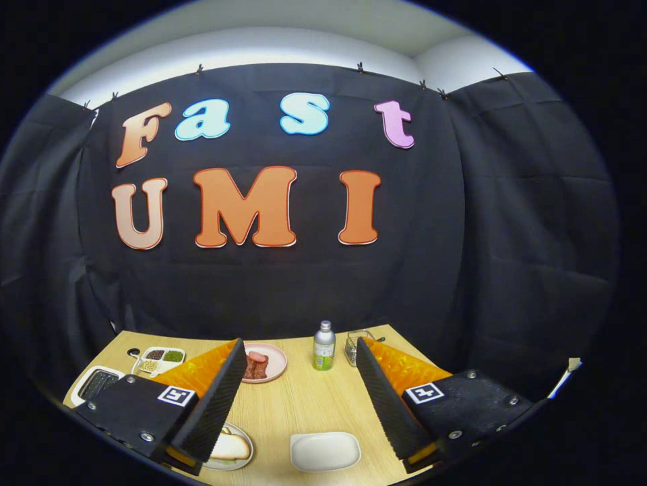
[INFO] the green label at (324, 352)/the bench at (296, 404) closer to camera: the bench
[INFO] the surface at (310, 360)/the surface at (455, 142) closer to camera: the surface at (310, 360)
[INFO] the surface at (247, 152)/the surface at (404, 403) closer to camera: the surface at (404, 403)
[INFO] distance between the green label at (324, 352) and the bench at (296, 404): 185 millimetres
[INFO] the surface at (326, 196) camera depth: 759 millimetres
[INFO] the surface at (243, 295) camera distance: 748 millimetres
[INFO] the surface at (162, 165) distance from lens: 628 millimetres
